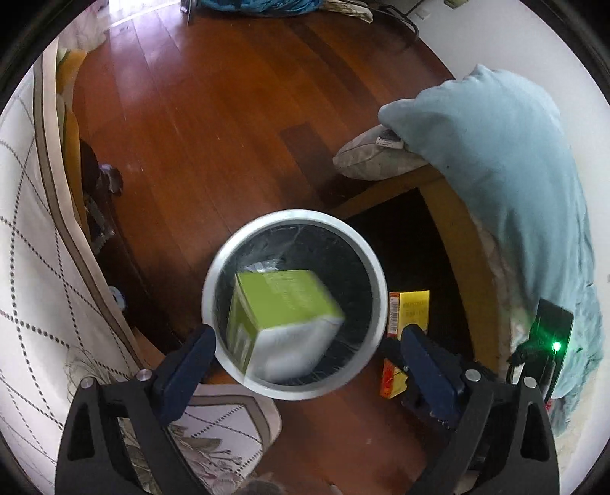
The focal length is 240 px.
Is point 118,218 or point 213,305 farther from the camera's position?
point 118,218

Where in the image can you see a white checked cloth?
[27,266]

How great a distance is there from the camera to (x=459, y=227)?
1.023 feet

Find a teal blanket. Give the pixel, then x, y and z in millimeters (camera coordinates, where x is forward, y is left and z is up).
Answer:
[495, 160], at (159, -187, 98)

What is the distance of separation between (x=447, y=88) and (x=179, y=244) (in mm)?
564

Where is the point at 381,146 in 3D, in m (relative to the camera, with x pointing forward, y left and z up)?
(0.309, -0.111, 0.169)

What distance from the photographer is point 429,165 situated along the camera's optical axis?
29.4cm

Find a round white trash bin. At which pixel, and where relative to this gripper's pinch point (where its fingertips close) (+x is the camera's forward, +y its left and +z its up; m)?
(214, 274), offset (0.124, 0.106, 0.017)

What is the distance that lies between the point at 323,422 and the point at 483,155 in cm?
72.8

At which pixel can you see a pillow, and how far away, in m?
(374, 160), 0.338 m

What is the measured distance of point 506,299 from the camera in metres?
0.222

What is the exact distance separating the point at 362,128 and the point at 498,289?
2.253 feet

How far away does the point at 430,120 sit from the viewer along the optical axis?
192mm

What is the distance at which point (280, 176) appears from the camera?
0.582 meters

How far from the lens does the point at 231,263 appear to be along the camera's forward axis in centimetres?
29.0

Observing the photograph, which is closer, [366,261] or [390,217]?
[366,261]

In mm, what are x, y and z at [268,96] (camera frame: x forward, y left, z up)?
(583, 118, 496)

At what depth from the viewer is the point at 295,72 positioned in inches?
24.68

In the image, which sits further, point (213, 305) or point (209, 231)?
point (209, 231)

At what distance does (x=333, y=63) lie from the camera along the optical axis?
696mm

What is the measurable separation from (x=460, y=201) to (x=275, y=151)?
1.564ft
